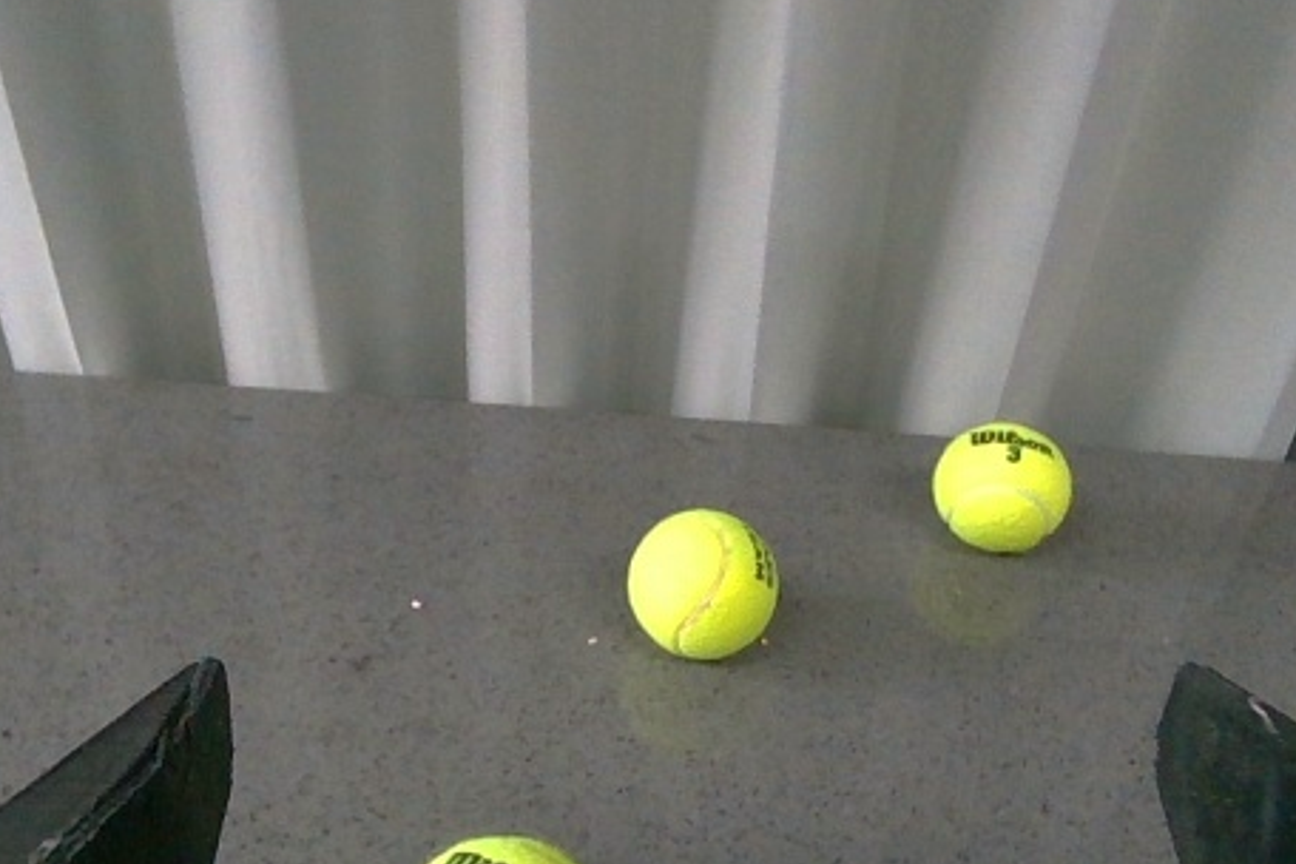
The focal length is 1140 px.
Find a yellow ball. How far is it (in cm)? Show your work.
Location: (1001, 484)
Endpoints: (941, 457), (1061, 517)
Apparent size = sqrt((1061 - 941)^2 + (517 - 457)^2) = 134 px
Real size: about 6.7 cm
Distance from the camera = focal length * real size / apparent size = 1140 * 6.7 / 134 = 57.0 cm
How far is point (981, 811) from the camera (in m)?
0.448
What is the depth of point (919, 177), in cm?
64.8
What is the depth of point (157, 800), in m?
0.084
